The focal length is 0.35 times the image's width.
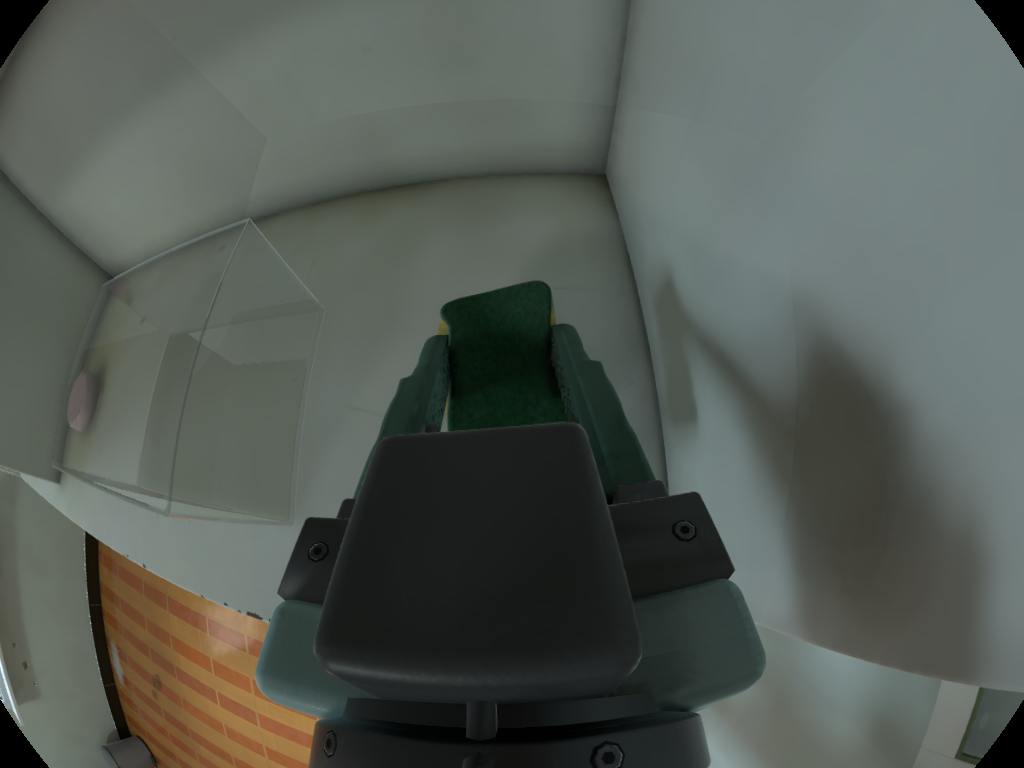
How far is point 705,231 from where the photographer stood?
14.1cm

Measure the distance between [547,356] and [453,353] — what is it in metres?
0.041

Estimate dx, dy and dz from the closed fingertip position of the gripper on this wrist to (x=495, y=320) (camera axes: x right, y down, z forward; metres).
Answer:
(-0.002, -0.011, -0.006)

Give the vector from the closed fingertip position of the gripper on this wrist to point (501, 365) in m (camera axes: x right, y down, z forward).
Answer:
(0.000, 0.010, -0.011)

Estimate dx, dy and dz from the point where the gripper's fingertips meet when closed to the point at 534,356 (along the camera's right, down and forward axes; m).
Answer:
(0.015, 0.006, -0.011)

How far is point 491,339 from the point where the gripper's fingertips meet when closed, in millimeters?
9

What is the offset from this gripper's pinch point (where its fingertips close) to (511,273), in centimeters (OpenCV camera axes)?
(0.5, -6.6, 9.8)

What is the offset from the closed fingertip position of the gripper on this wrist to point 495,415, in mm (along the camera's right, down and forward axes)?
(-2, 31, -16)

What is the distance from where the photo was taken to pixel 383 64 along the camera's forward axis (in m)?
0.191

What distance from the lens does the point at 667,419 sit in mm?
208

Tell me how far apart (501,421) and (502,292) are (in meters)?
0.060

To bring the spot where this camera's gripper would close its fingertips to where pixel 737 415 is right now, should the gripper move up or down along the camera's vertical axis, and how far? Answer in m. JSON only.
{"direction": "down", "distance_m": 0.031}

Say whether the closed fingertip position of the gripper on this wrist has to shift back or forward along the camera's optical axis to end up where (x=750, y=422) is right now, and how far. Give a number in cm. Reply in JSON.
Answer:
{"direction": "back", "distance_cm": 4.9}

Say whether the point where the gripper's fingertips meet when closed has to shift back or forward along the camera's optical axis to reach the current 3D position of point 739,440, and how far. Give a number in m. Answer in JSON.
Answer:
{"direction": "back", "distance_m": 0.041}

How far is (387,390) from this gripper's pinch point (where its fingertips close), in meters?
0.108

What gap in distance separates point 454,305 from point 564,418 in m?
0.070

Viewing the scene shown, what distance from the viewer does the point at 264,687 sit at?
0.033 meters

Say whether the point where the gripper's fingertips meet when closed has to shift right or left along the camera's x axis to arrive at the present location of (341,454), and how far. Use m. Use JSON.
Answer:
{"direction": "left", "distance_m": 0.110}

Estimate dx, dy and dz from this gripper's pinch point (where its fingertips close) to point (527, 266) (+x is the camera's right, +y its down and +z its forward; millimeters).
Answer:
(17, -72, 100)

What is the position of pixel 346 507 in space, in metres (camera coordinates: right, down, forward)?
(-0.039, 0.029, 0.076)
